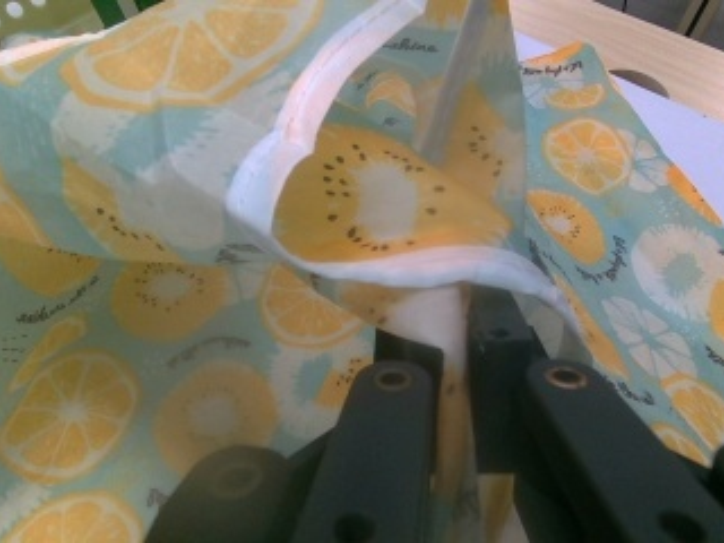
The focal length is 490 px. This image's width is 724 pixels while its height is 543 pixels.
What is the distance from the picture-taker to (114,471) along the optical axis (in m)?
0.172

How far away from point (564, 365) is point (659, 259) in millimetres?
177

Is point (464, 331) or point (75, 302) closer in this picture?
point (464, 331)

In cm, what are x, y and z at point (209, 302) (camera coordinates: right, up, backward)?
(-6.0, -1.2, -20.2)

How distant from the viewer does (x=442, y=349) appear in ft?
0.277

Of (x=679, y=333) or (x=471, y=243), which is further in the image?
(x=679, y=333)

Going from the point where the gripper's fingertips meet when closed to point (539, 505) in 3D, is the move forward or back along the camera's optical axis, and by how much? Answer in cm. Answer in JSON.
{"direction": "back", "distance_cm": 4.3}

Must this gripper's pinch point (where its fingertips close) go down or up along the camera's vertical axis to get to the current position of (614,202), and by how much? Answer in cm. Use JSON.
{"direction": "up", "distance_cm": 4.0}

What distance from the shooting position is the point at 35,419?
18.1 cm

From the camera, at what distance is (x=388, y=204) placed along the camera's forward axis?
0.106 meters

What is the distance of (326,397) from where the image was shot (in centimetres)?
18.3

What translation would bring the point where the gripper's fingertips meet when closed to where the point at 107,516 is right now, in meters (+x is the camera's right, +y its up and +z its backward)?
(-0.097, -0.070, -0.048)

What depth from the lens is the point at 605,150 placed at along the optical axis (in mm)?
245

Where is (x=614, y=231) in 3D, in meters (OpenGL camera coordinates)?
(0.120, 0.019, -0.223)

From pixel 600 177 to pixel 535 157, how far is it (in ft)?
0.114

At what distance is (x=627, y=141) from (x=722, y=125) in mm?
72

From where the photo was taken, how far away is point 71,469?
17.3 cm

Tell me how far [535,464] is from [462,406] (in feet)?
0.052

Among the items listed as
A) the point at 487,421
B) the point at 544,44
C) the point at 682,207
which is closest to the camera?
the point at 487,421

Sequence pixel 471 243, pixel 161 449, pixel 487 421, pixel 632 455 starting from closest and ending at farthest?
pixel 632 455, pixel 487 421, pixel 471 243, pixel 161 449

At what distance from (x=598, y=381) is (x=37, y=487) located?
0.588 ft

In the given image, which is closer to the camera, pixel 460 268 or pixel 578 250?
pixel 460 268

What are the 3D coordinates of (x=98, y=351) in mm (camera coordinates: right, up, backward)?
(-99, -30, -195)

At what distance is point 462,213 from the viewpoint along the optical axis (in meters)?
0.108

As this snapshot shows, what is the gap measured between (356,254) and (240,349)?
115 millimetres

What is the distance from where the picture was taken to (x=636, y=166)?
0.780 ft

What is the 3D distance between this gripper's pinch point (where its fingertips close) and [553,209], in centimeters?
14.9
